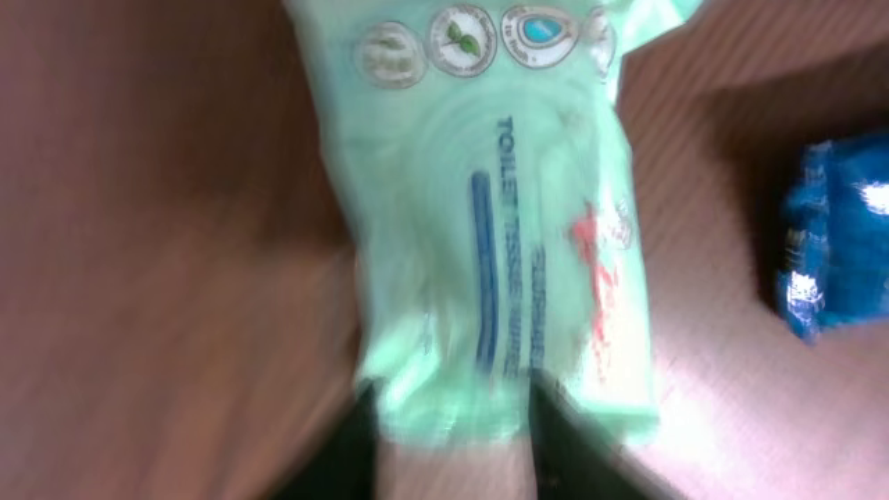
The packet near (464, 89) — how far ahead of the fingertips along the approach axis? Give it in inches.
1.1

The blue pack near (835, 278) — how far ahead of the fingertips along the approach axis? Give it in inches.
1.3

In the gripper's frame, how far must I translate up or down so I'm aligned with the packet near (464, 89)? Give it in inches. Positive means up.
+2.4

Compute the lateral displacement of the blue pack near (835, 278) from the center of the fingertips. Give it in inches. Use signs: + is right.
+4.1

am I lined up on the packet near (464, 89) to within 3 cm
nope

